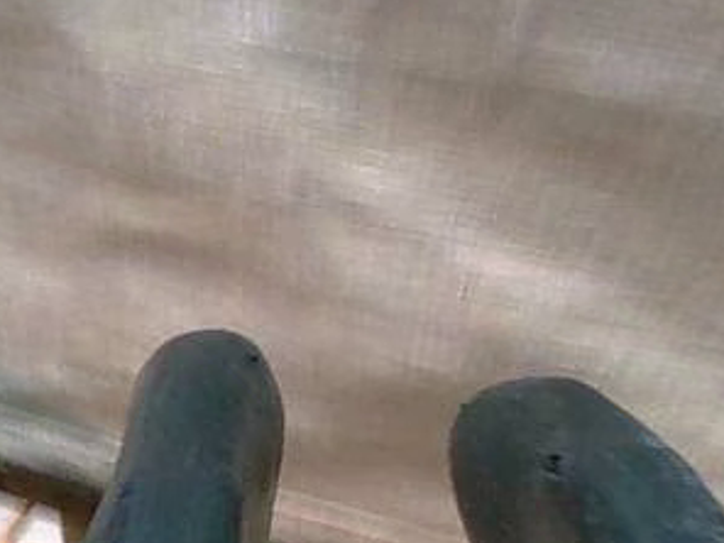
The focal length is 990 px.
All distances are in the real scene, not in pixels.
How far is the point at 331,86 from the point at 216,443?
9.1 cm

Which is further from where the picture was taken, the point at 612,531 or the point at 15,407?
the point at 15,407

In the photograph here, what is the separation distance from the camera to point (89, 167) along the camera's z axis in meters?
0.181

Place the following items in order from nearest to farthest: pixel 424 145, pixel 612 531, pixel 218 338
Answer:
pixel 612 531 → pixel 218 338 → pixel 424 145

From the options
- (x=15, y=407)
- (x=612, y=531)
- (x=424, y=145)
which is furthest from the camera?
(x=15, y=407)

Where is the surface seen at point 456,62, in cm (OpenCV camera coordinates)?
(1.4, -3.0, 15.0)

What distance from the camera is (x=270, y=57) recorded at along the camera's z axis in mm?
158

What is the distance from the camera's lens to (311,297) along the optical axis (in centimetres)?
17.6

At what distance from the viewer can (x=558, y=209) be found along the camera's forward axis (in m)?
0.156

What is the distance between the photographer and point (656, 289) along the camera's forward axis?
157mm

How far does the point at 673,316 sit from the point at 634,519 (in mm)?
95

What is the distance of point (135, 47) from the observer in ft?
0.543

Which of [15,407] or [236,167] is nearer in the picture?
[236,167]

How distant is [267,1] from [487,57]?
0.114 feet

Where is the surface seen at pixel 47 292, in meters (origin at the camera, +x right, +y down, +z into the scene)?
(-0.065, 0.004, 0.200)

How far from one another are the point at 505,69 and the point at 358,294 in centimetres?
4.6

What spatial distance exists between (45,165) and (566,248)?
96 millimetres

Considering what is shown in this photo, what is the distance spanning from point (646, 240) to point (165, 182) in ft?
0.269

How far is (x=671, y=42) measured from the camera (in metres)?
0.140

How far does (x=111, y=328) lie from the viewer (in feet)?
0.649

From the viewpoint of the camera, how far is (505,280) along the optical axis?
0.163 m

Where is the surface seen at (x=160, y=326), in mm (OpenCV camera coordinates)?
(-40, 11, 192)

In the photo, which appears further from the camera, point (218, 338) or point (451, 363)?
point (451, 363)
